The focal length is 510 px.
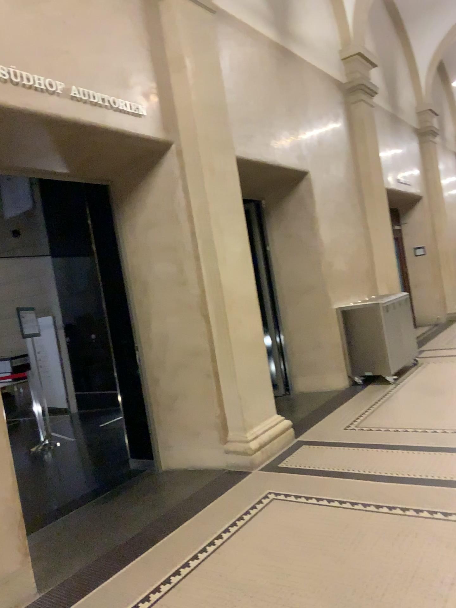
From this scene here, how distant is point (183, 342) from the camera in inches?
168

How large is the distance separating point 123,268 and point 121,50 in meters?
1.71

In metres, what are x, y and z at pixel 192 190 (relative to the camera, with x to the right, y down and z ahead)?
(-0.29, -0.89, 4.19)

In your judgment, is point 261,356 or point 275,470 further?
point 261,356

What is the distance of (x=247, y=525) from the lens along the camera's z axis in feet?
10.2

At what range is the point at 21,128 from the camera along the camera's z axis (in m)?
3.19

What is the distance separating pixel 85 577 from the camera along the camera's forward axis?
2.81 m

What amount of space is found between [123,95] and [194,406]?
252cm

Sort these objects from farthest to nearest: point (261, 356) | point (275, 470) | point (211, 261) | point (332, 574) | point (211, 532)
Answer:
point (261, 356), point (211, 261), point (275, 470), point (211, 532), point (332, 574)

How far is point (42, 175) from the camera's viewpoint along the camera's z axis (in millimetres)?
3711

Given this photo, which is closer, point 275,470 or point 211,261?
point 275,470

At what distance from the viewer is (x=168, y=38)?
4.18 m

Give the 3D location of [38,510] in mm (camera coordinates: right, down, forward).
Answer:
(-1341, 1514, 3596)

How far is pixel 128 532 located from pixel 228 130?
11.0 ft

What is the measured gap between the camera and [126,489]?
4.05 meters

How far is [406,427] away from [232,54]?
12.6 ft

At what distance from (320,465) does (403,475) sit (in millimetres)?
638

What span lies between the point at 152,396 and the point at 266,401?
1.01 m

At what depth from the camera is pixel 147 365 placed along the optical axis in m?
4.38

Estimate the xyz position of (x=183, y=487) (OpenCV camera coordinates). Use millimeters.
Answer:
(-339, 1458, 3896)

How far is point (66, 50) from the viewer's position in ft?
11.0

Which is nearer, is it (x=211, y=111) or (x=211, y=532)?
(x=211, y=532)

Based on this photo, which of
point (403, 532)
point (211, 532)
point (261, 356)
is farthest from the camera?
point (261, 356)
